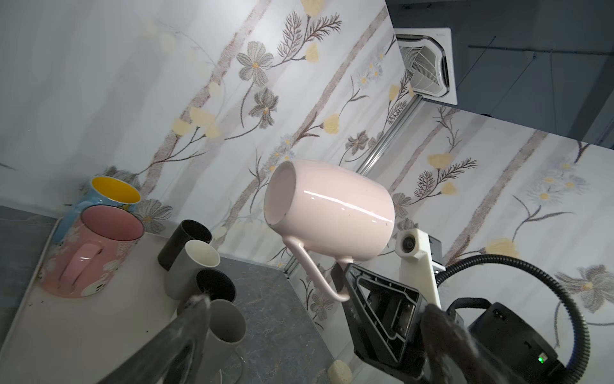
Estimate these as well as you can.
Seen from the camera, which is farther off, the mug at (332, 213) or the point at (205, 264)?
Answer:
point at (205, 264)
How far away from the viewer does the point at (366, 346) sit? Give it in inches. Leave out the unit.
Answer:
7.5
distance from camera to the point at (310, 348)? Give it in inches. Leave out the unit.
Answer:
25.1
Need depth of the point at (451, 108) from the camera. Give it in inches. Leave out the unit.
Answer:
34.4
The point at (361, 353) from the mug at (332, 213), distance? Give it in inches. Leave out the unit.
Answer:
5.1
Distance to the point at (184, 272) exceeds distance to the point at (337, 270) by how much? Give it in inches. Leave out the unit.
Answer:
9.4
